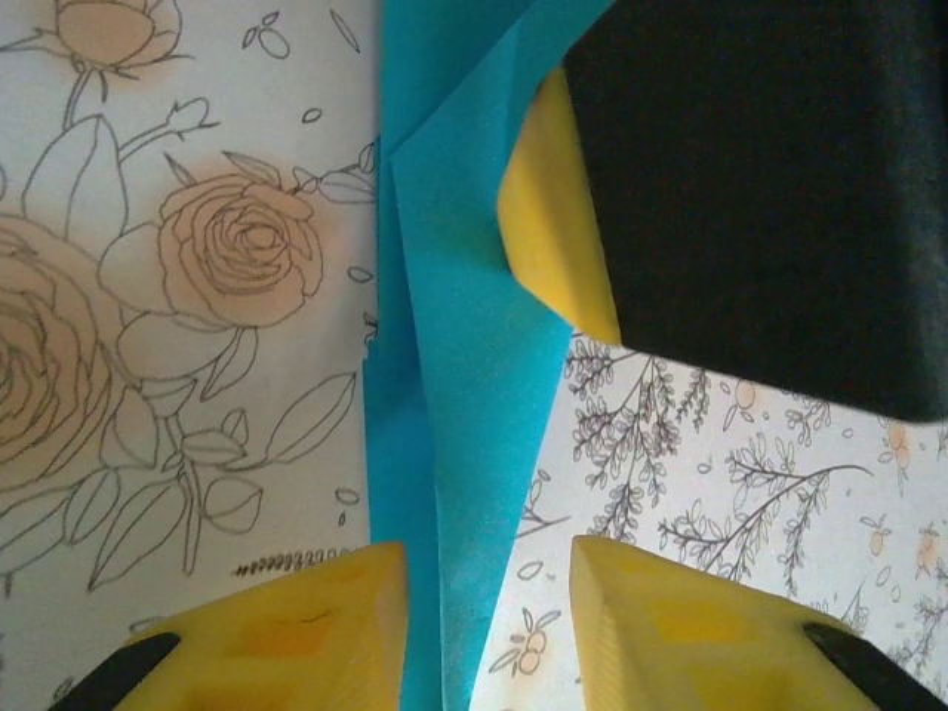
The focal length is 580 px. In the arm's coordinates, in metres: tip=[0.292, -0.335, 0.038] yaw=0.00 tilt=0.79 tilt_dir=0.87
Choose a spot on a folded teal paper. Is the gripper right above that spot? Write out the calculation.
Folded teal paper: pixel (462, 372)
Where the gripper would land: (437, 549)
Error right in the image ≈ 0.002 m
Error up in the image ≈ 0.033 m
Image right, in the arm's axes = (cos(yaw), sin(yaw)) = (cos(0.00), sin(0.00)) = (1.000, 0.000)
Image up, in the arm's axes = (-sin(yaw), cos(yaw)) = (0.000, 1.000)
Move = error right × image right + error up × image up = 0.002 × (1.000, 0.000) + 0.033 × (0.000, 1.000) = (0.002, 0.033) m
Target = tip + move = (0.292, -0.335) + (0.002, 0.033) = (0.294, -0.302) m
Length of the move = √(0.002² + 0.033²) = 0.033 m
Lined up (within 0.02 m)? 0.033 ≥ 0.02, so no
